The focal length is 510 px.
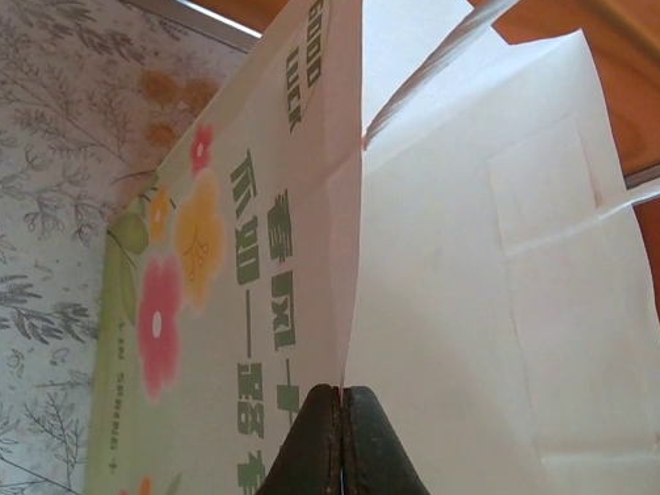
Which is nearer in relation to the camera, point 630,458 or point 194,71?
point 630,458

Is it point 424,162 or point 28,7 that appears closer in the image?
point 424,162

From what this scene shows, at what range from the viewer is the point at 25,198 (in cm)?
30.4

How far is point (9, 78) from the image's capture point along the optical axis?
317 mm

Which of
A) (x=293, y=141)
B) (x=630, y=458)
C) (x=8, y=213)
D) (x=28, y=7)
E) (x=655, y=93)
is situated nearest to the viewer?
(x=293, y=141)

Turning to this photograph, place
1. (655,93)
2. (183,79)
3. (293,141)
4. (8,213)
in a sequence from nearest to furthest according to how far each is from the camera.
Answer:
(293,141), (8,213), (183,79), (655,93)

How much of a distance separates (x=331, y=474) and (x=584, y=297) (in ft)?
0.45

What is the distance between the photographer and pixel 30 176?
0.31m

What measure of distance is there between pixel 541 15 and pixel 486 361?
0.42 meters

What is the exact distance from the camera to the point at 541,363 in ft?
0.58

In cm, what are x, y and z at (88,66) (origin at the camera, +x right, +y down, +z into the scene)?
(-16.8, -12.6, 35.0)

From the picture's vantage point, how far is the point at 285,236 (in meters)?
0.10

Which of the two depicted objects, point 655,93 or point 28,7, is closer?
point 28,7

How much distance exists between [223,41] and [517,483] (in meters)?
0.39

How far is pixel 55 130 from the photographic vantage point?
32.5 cm

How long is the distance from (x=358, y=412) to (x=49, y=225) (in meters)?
0.29

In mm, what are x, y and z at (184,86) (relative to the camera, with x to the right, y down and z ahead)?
(-112, -125, 391)

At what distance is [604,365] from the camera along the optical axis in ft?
0.54

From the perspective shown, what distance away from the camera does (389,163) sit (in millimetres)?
178

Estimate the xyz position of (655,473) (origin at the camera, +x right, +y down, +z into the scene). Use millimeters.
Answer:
(96, 67, 151)

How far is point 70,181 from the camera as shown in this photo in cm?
32.2

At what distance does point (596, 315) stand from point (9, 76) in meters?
0.35

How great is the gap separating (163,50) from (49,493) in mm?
306
